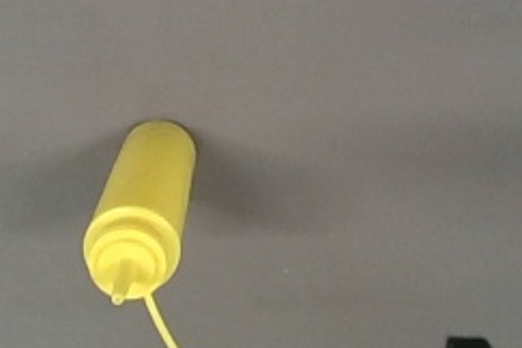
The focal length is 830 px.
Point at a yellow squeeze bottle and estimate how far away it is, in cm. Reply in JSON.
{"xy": [136, 230], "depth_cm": 39.8}
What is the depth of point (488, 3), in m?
0.514
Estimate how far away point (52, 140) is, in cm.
53.7
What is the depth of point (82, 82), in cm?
52.7
